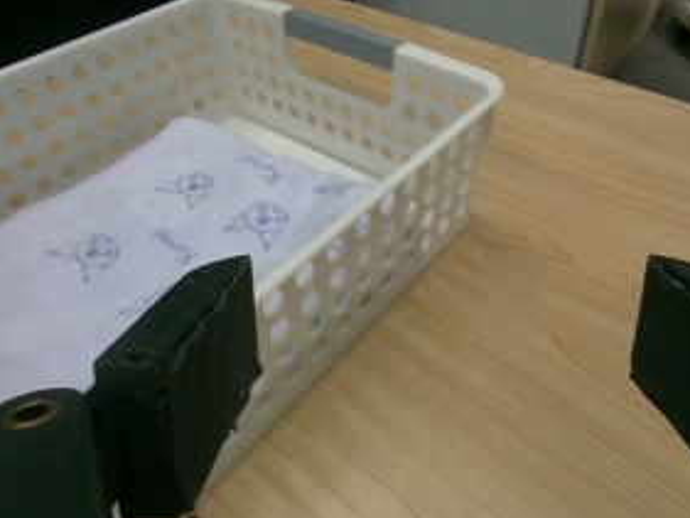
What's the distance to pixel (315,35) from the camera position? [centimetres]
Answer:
29.2
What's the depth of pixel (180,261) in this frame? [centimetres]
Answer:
24.9
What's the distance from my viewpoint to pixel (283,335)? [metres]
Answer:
0.188
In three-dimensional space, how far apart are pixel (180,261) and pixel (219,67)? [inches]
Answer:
6.4
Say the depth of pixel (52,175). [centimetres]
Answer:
30.9
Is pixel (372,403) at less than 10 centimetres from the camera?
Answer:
No.
